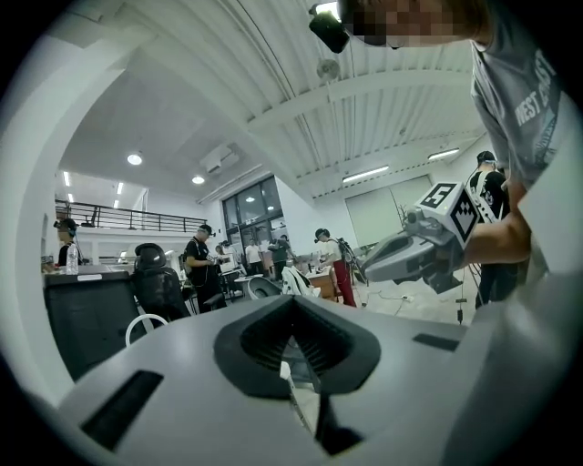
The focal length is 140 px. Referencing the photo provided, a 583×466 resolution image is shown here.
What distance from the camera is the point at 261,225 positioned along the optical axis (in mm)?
5802

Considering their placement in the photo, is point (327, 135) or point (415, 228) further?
point (327, 135)

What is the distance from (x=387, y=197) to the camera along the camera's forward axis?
3.988 metres

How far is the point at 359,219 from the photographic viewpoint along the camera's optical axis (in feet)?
13.992

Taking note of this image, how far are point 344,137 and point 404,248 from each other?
2.589m

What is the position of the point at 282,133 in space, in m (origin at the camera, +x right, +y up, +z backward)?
(-0.124, 1.365, -1.741)

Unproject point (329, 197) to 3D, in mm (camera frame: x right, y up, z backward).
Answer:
(1314, 1096, -4634)

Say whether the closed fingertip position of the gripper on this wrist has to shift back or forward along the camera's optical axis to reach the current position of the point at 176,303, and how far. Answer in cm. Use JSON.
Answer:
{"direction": "forward", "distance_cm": 55.4}

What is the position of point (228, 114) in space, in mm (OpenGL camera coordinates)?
(-622, 1125, -1049)

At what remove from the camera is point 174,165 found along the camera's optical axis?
3.821 meters

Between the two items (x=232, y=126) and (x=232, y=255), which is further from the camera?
(x=232, y=255)

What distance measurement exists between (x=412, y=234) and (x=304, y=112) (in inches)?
69.85

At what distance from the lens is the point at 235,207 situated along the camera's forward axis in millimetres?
6369

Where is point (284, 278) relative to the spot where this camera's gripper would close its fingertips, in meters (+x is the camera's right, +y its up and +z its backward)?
(-0.059, -0.314, -0.869)

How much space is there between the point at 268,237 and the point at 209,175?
363.7 centimetres

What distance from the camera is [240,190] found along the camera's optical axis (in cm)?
618.4

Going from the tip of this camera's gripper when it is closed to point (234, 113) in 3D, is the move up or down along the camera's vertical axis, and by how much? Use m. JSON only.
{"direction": "up", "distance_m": 1.270}

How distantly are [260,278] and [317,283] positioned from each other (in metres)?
1.382

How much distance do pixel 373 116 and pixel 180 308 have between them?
123.47 inches

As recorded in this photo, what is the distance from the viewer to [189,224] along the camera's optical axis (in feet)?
18.877

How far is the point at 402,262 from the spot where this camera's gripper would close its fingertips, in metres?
0.140

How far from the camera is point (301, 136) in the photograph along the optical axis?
6.199ft

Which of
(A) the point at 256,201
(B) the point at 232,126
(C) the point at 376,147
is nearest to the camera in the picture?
(B) the point at 232,126

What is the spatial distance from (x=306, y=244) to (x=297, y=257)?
54.9 cm

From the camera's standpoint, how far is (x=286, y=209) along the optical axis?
5145 millimetres

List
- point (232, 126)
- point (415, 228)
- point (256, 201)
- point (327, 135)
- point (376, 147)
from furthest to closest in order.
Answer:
point (256, 201) → point (376, 147) → point (327, 135) → point (232, 126) → point (415, 228)
